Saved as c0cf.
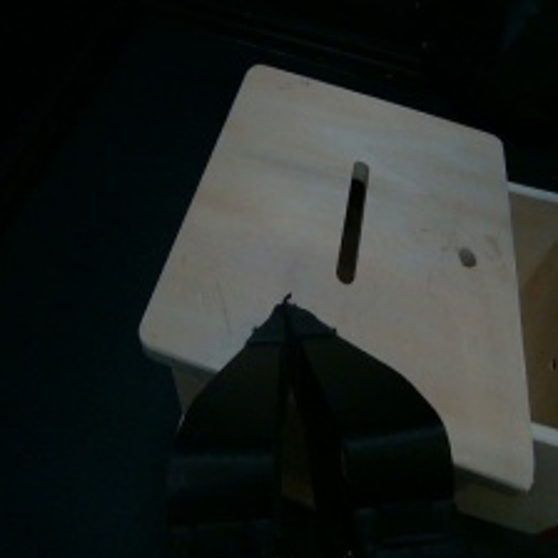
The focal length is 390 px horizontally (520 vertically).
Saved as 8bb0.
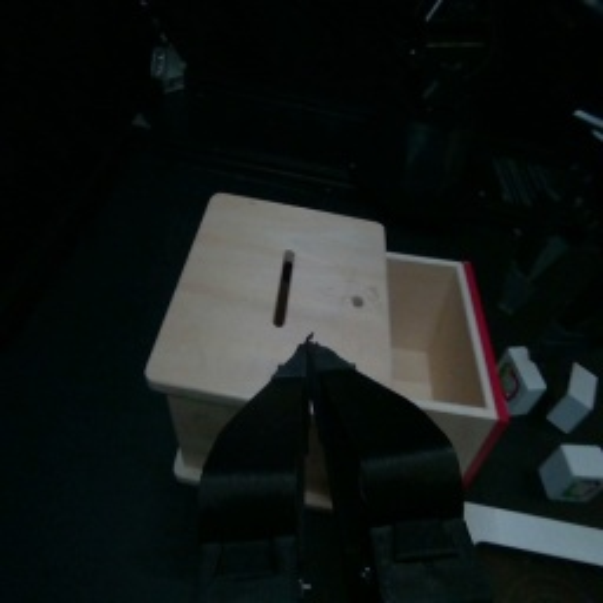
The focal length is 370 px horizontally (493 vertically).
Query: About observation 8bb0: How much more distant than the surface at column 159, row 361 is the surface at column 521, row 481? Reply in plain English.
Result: Just about 9.6 cm.
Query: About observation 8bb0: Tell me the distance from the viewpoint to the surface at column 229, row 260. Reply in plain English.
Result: I'd say 27.1 cm.
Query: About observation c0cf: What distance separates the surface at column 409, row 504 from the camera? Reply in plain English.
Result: 7.2 cm from the camera.
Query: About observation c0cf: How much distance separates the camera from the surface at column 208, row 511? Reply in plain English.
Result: It's roughly 7.0 cm from the lens.
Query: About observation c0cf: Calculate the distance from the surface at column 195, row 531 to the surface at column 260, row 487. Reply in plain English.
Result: That's roughly 1.3 cm.
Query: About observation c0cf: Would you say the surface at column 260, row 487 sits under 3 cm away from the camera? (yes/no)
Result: no
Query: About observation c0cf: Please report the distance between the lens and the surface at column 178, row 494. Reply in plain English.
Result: Close to 7.0 cm.
